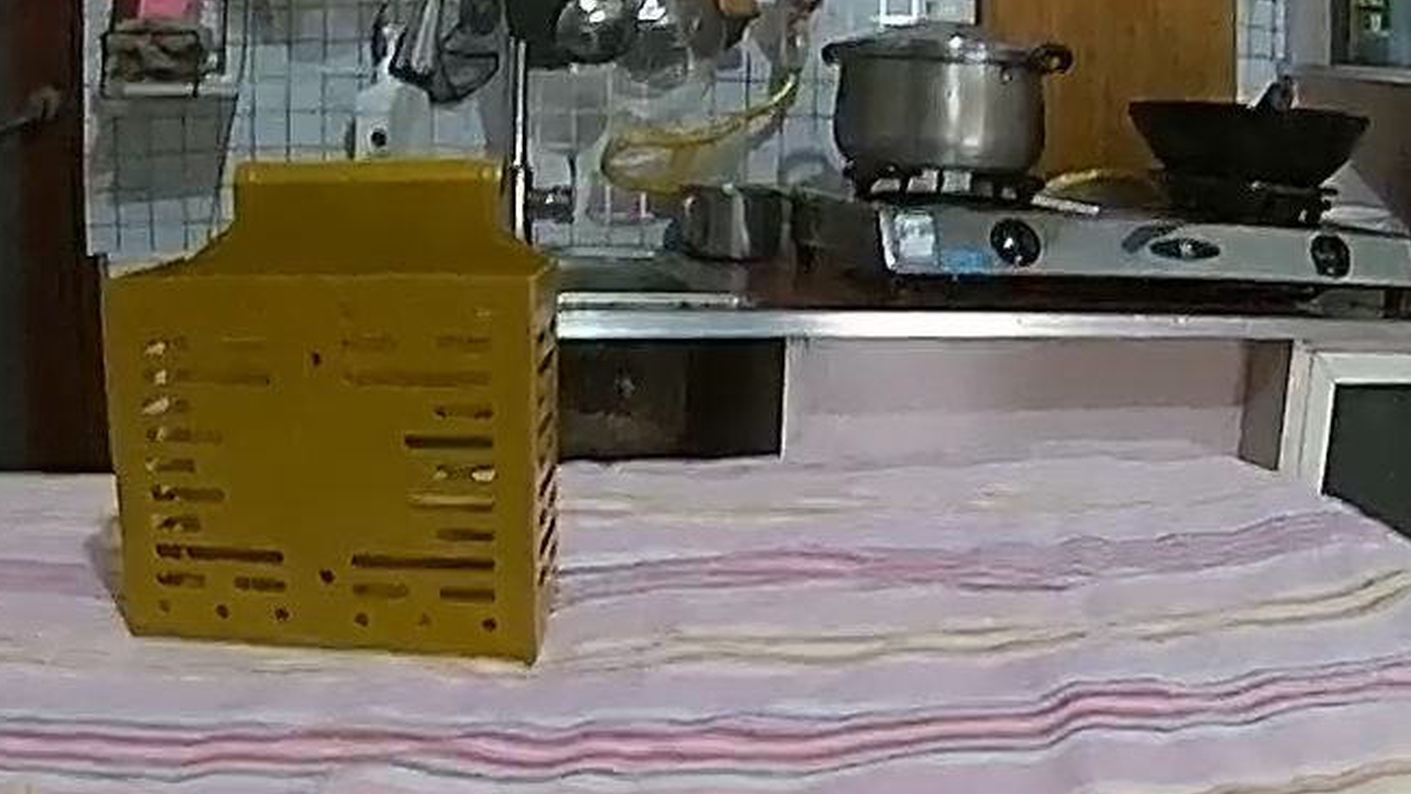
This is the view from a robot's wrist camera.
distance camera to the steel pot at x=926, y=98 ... 1.40 metres
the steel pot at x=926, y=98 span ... 0.23 metres
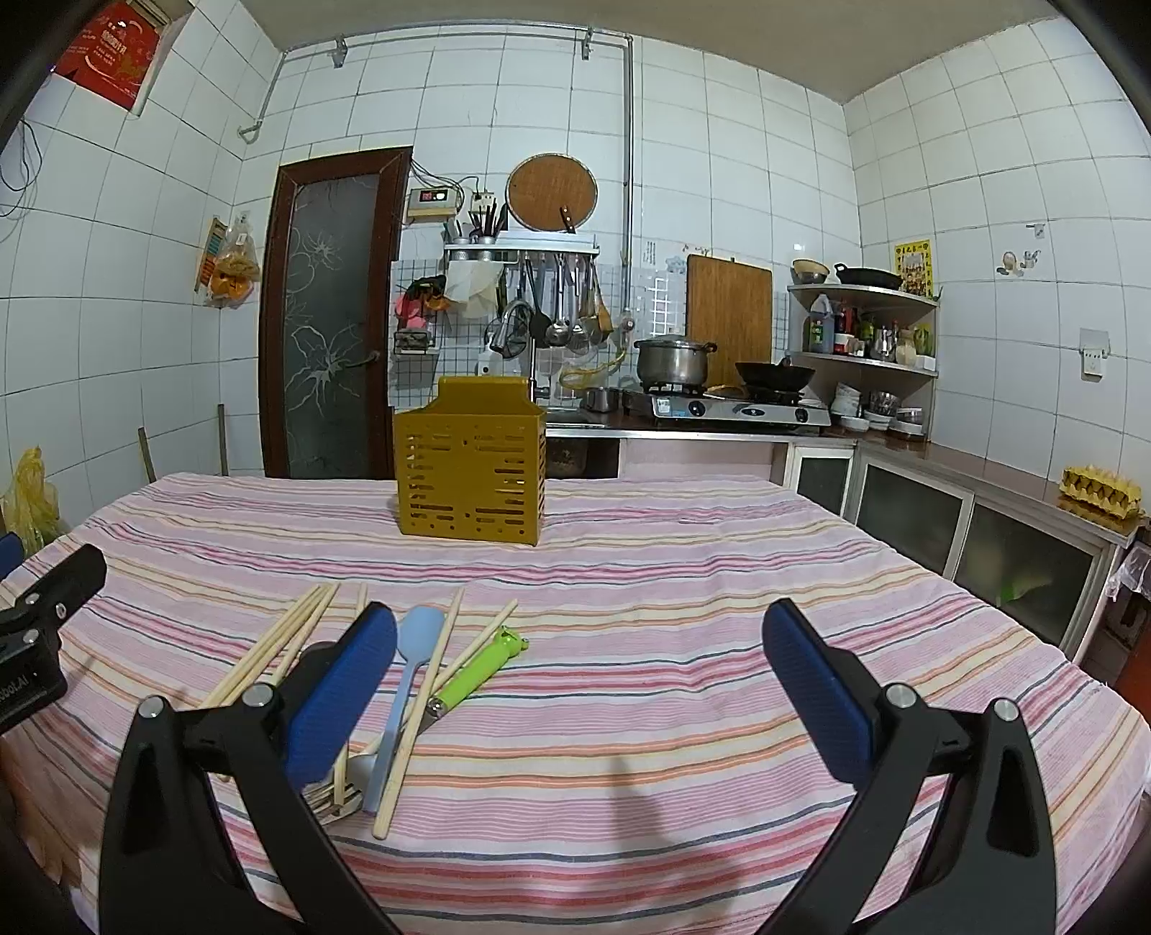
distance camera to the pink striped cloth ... 0.17 metres
